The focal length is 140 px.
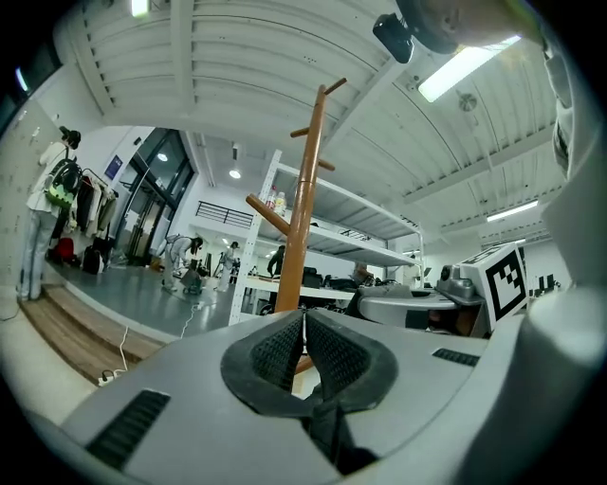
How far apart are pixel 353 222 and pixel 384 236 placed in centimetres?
66.5

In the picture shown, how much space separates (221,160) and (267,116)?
4.37 meters

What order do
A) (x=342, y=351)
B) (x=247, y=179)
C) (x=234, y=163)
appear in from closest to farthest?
1. (x=342, y=351)
2. (x=234, y=163)
3. (x=247, y=179)

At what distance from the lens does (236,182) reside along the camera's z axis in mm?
5824

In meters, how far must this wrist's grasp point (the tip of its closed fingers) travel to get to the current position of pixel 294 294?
0.08

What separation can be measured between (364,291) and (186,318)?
219.5cm

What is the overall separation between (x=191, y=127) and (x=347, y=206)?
217.5 cm

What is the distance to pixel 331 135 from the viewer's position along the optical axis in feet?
4.99

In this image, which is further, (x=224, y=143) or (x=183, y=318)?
(x=224, y=143)

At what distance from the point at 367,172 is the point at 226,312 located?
3363 millimetres

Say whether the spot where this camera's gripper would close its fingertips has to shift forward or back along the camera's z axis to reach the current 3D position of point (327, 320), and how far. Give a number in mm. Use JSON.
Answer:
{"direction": "back", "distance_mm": 19}

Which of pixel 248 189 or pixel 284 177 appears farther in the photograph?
pixel 248 189

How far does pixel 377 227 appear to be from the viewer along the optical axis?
172.3 centimetres

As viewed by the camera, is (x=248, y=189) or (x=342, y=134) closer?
(x=342, y=134)

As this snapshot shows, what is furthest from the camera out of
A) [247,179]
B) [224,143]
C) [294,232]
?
[247,179]

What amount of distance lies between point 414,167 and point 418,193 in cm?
65.1

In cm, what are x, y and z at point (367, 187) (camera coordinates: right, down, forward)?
(114.8, -100.0, 237.5)

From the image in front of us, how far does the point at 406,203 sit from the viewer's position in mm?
2420

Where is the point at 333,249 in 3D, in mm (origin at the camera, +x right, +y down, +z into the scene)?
(302, 75, 1449)

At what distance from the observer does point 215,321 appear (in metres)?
1.65

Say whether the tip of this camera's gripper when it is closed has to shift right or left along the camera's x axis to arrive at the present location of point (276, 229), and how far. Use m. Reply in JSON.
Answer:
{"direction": "left", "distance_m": 0.219}

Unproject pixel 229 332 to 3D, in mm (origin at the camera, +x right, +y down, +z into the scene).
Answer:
(-43, 52, 69)

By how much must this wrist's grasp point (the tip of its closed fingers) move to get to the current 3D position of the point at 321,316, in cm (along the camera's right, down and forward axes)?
(0.5, 0.1, -1.3)

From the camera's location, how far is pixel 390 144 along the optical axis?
1.53m

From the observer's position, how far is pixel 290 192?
1.30 m

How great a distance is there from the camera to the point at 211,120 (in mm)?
1251

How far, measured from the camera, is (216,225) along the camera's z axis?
5671 mm
